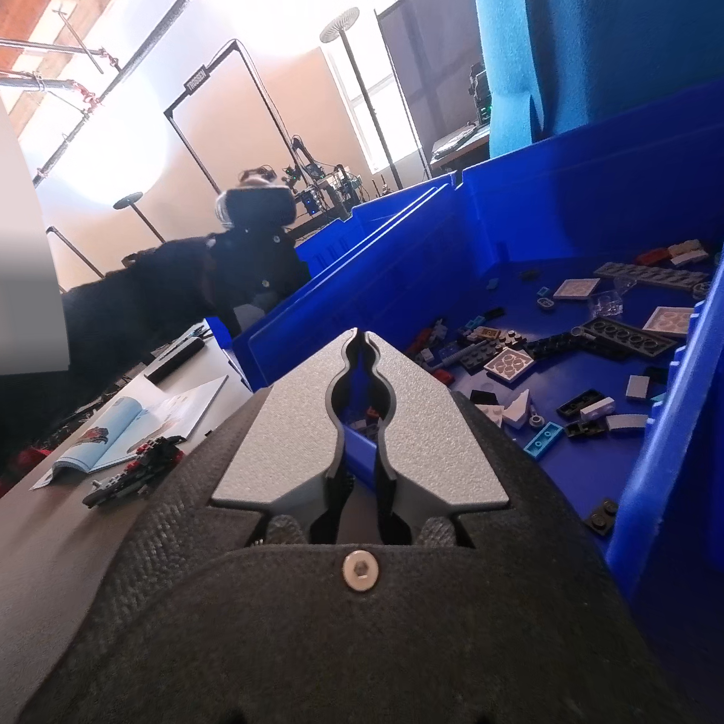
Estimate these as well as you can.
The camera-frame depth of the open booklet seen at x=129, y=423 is 50 centimeters.
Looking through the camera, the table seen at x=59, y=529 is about 35 centimeters away.
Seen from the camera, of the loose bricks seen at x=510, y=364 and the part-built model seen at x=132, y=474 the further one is the part-built model.
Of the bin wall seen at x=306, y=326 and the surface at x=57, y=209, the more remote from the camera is the surface at x=57, y=209.
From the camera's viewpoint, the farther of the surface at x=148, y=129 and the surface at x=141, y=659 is the surface at x=148, y=129.
